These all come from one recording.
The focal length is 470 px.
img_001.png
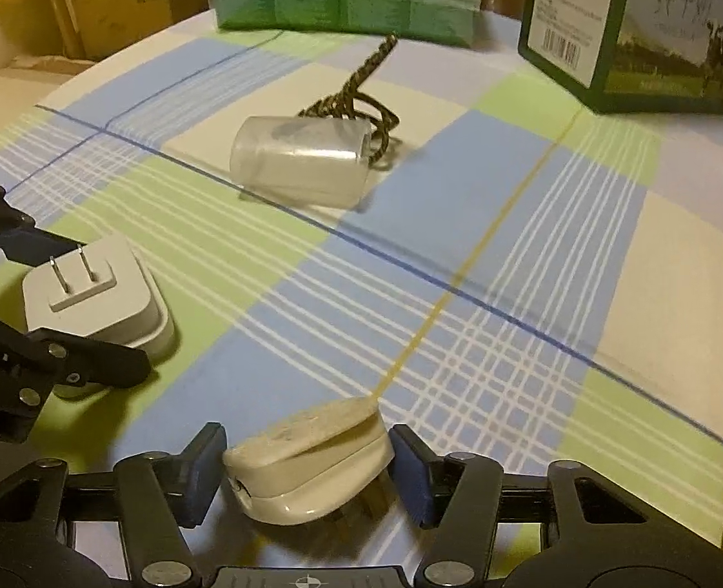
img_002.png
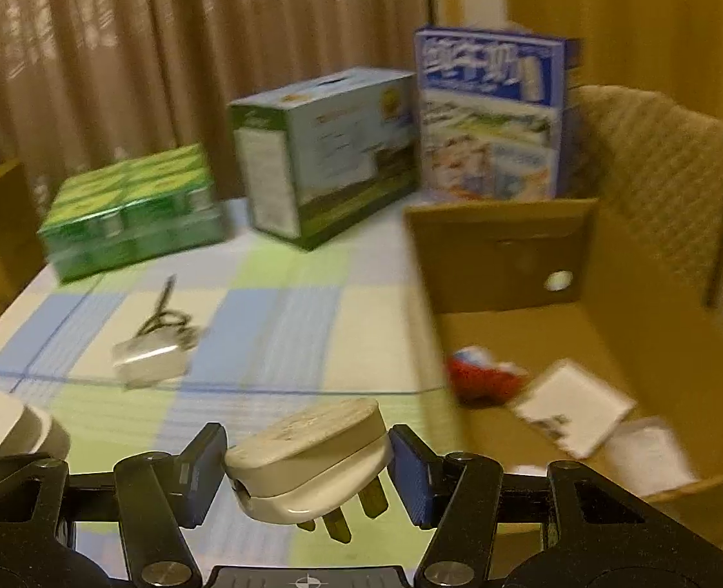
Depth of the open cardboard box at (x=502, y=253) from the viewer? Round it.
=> 19 inches.
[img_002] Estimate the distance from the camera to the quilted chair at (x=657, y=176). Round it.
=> 27 inches.
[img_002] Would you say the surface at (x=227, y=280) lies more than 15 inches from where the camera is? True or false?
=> True.
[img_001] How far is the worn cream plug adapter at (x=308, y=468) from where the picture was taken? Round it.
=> 4 inches.
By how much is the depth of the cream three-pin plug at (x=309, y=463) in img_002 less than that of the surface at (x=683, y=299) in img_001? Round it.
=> 5 inches.
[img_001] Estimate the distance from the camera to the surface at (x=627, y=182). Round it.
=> 12 inches.
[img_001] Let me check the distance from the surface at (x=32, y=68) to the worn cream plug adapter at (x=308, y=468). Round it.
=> 62 inches.
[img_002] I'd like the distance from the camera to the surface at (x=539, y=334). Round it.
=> 19 inches.
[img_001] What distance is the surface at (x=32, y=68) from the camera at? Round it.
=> 43 inches.
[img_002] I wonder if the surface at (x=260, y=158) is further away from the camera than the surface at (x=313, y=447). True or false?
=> True.
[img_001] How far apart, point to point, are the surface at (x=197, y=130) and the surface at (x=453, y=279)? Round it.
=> 8 inches.
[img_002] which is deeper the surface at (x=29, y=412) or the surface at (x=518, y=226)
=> The surface at (x=518, y=226).
